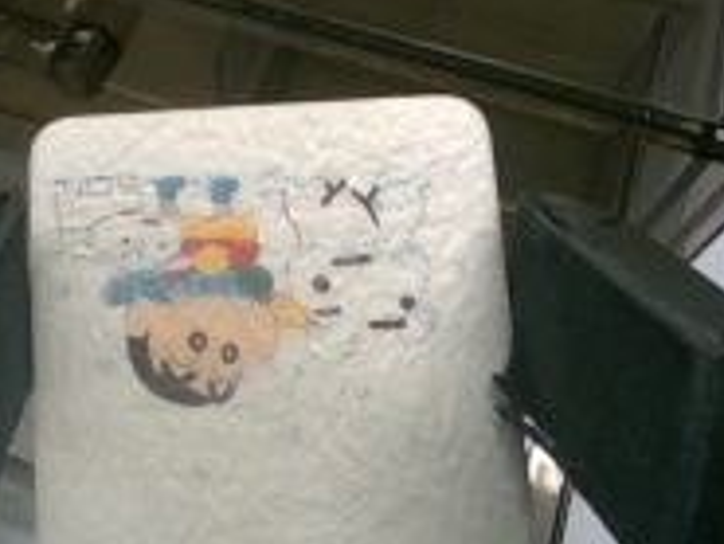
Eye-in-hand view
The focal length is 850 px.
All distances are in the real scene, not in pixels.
[INFO] distance between point (538, 405) and point (452, 467): 0.01 metres
[INFO] lens-to-point (271, 342) distance: 0.09 metres
[INFO] point (452, 467) range from camera: 0.09 metres
